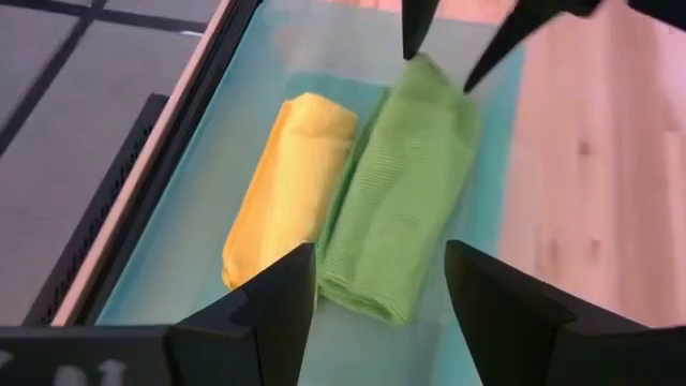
the tighter yellow towel at pixel (284,188) distance (gripper tips): 11.8 centimeters
